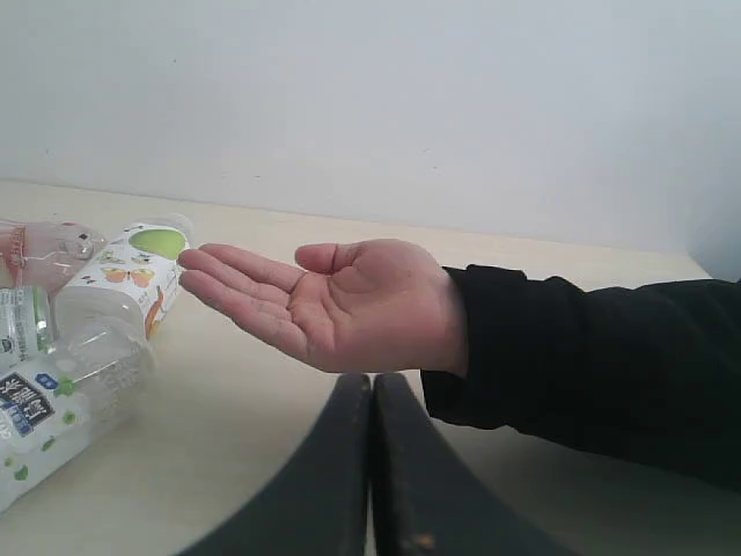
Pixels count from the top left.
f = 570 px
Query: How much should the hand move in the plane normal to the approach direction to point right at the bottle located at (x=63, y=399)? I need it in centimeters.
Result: It's 16.4 centimeters left and 10.7 centimeters down in the gripper's frame.
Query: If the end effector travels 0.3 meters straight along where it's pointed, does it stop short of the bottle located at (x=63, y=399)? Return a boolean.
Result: False
